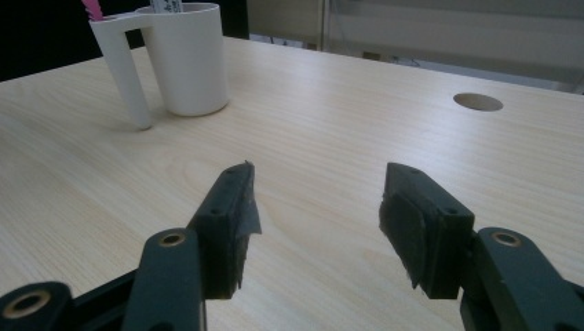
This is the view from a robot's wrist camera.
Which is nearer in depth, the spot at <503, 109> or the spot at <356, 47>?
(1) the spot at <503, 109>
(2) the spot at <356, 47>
1
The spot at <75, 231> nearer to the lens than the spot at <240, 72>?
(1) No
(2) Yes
2
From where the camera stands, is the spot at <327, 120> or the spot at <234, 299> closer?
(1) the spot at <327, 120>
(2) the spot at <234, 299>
2
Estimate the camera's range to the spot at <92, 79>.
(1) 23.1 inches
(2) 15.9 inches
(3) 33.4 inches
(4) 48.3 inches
2
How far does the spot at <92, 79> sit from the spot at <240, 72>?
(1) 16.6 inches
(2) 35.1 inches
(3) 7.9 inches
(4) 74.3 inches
3
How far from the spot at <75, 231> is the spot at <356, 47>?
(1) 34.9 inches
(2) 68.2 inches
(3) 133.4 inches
2
